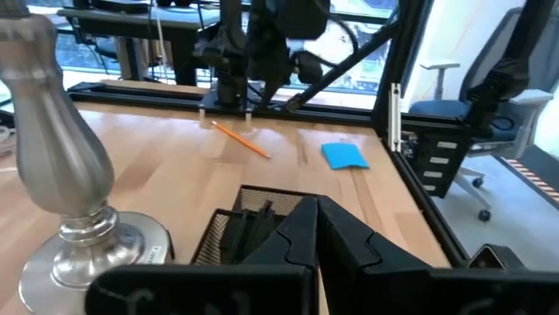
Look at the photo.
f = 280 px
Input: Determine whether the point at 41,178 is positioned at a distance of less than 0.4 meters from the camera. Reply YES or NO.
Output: YES.
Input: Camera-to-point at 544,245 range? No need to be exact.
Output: Approx. 1.55 meters.
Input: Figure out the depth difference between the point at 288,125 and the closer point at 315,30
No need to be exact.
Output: Approx. 0.32 meters.
